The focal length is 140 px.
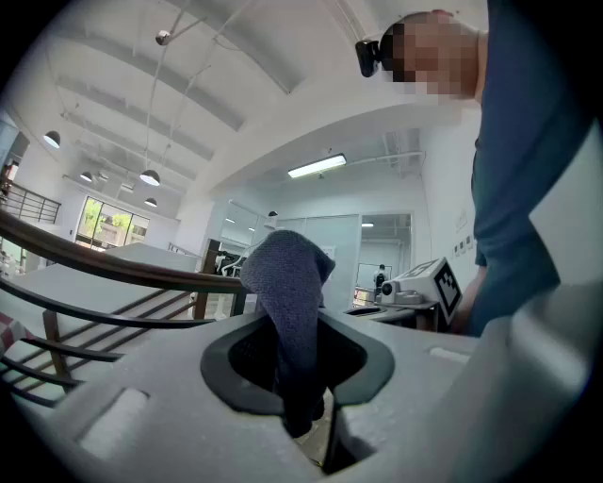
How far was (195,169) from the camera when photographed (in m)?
3.915

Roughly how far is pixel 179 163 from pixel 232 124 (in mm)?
2825

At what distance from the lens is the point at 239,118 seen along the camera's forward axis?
7.712 feet

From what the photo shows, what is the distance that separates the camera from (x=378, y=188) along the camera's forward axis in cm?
274.7

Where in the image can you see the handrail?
[112, 268]

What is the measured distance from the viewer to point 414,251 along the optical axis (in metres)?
2.158

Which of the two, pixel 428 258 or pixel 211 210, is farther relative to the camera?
pixel 211 210

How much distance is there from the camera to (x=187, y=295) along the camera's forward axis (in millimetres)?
1603

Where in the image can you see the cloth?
(288, 284)

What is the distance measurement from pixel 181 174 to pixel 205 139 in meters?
1.940

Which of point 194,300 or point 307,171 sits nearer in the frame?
point 194,300

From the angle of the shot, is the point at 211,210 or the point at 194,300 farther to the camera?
the point at 211,210

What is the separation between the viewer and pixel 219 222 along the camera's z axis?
2.945 meters

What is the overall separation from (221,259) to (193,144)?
356.5cm

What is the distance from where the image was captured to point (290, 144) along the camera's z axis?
1.211 meters

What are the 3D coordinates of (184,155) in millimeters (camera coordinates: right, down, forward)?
(-3501, -2563, 3200)

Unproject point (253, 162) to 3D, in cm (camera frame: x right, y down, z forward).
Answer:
(-54.8, -91.3, 151.5)

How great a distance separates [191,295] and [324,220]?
2900mm

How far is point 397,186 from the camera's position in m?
2.548
